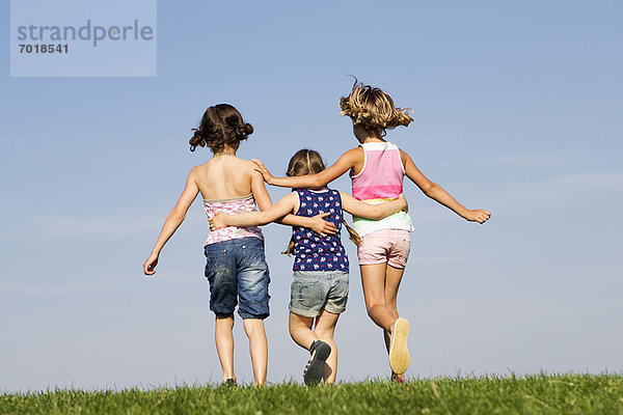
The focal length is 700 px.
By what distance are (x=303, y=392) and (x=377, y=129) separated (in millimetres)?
3358

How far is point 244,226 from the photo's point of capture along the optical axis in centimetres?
780

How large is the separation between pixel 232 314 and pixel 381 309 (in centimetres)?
173

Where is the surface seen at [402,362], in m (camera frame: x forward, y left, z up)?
(7.24, -0.94, -1.61)

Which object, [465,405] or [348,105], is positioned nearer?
[465,405]

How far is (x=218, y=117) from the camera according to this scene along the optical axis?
812cm

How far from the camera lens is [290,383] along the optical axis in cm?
706

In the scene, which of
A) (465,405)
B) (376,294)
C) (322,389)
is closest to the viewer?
(465,405)

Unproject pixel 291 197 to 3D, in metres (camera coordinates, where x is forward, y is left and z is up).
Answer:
(7.88, 0.23, 0.11)

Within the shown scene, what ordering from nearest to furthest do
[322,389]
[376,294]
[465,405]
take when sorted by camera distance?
[465,405] → [322,389] → [376,294]

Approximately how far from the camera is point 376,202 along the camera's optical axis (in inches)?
316

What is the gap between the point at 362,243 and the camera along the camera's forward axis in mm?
8047

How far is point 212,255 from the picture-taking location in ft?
25.6

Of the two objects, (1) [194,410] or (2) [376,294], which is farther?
(2) [376,294]

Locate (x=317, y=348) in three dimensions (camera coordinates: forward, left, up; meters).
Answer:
(7.27, -0.06, -1.46)

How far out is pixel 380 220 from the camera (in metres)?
8.05

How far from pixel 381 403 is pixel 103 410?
2385 mm

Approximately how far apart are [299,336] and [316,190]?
5.41 ft

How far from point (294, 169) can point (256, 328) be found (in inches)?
72.7

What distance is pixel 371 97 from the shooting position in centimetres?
824

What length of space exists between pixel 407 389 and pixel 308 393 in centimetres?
99

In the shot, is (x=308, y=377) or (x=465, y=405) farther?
(x=308, y=377)

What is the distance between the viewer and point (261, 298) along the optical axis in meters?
7.79
